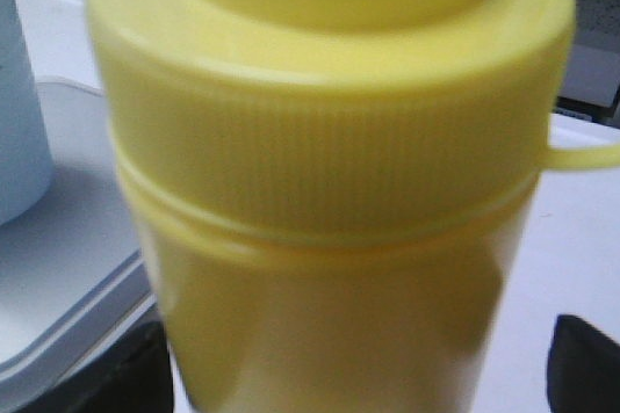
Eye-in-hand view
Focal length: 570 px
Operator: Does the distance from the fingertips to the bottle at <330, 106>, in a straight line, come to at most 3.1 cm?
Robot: Nope
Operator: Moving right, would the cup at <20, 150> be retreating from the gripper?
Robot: Nope
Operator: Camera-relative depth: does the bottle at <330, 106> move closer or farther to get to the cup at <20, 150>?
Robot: Farther
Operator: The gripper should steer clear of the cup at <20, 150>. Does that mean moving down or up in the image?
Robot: Down
